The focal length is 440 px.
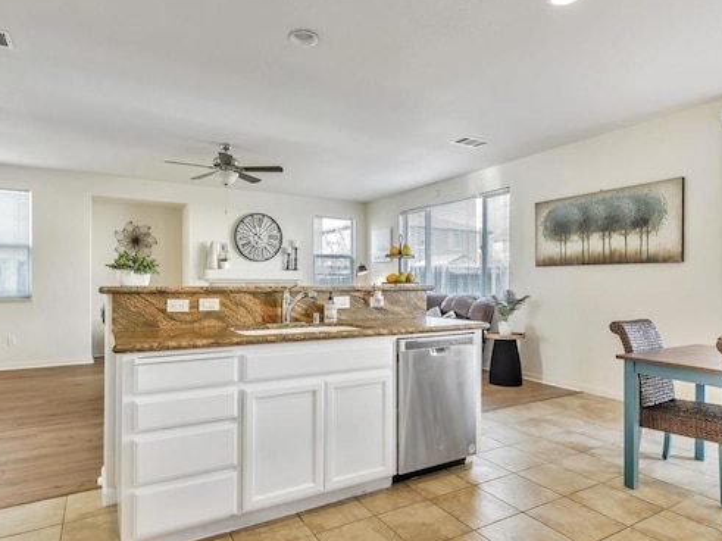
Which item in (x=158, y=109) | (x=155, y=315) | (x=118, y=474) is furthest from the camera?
(x=158, y=109)

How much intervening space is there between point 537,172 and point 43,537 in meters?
5.38

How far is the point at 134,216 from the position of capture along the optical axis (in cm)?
732

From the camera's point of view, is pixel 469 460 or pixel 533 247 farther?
pixel 533 247

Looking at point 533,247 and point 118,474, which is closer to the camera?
point 118,474

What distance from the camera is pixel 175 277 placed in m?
7.59

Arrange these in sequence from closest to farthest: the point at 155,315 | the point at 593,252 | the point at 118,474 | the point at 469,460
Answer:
the point at 118,474 → the point at 155,315 → the point at 469,460 → the point at 593,252

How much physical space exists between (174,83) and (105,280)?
4.99 m

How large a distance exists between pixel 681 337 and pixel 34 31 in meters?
5.32

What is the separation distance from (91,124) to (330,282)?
4.97 metres

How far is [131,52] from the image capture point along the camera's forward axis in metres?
2.89

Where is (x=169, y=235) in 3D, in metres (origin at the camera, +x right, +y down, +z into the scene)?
(-3.29, -0.59, 7.59)

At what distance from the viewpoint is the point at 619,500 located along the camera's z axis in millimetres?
2393

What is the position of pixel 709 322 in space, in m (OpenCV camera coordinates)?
(2.91, 0.44, 3.76)

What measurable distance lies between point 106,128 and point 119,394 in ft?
11.3

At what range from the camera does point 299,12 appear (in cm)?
249

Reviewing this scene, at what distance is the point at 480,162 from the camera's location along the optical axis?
226 inches

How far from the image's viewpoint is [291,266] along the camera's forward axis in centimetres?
794

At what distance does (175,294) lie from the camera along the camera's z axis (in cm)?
248

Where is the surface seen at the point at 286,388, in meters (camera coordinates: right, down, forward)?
(-0.37, 0.58, 2.16)

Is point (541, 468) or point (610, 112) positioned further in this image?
point (610, 112)

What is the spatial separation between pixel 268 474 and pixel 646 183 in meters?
4.18

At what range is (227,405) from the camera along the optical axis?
200 centimetres
